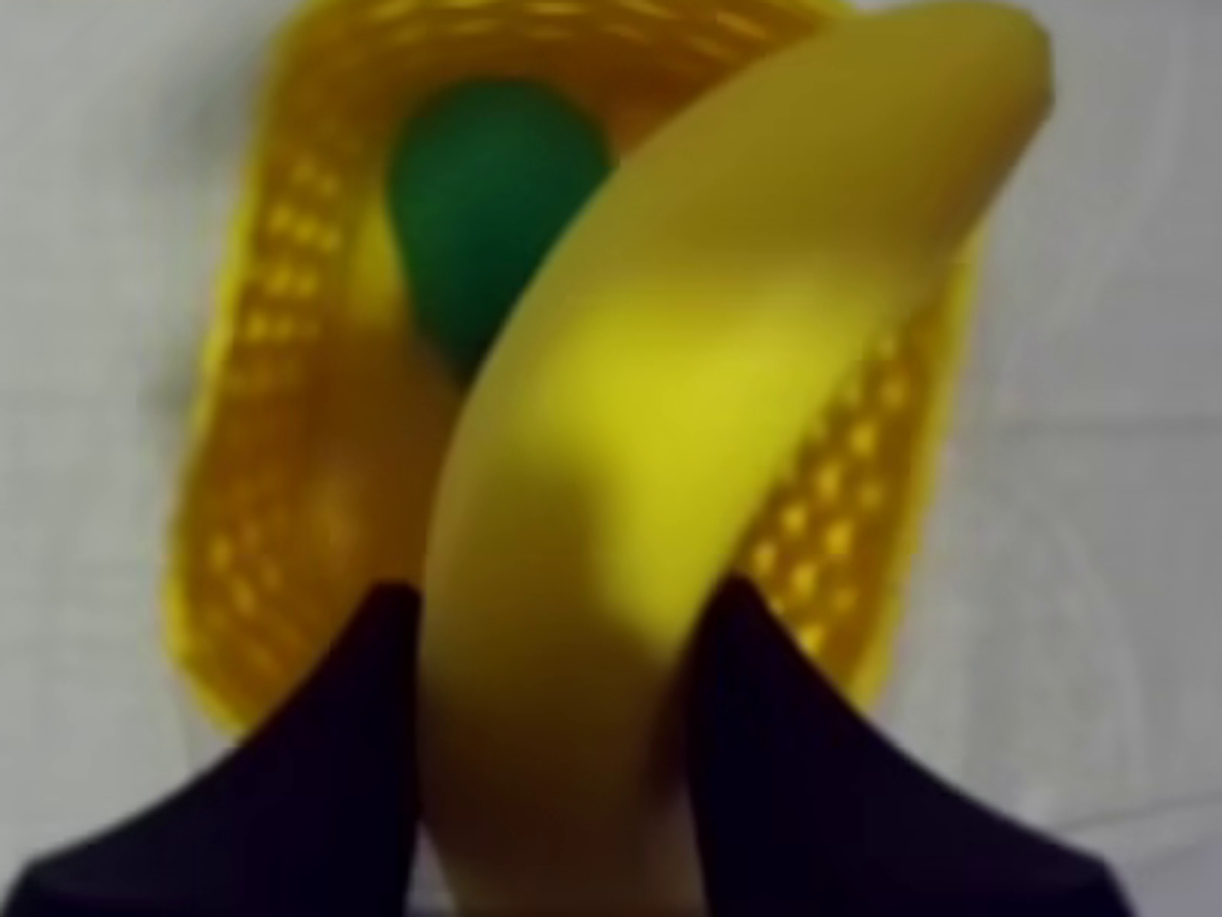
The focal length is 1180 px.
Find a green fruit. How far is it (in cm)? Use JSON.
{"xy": [476, 207], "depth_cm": 30.9}
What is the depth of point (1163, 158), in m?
0.400
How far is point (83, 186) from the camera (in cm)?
34.2
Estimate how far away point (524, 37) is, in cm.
30.4
